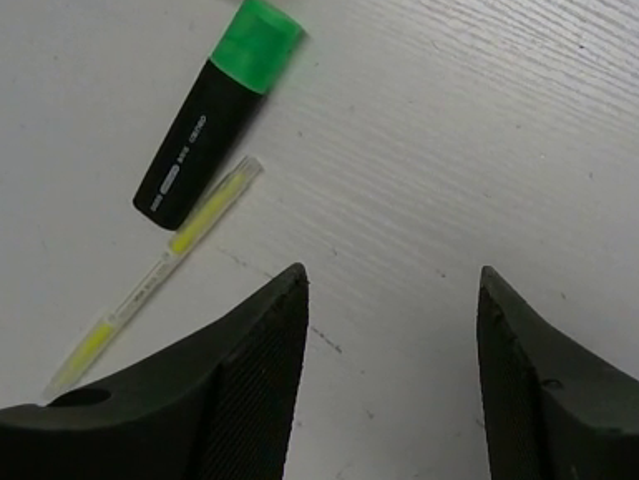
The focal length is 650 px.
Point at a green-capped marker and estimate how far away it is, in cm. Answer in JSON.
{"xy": [246, 63], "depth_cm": 26.0}
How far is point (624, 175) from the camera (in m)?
0.255
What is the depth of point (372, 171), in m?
0.272
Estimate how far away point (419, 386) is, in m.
0.277
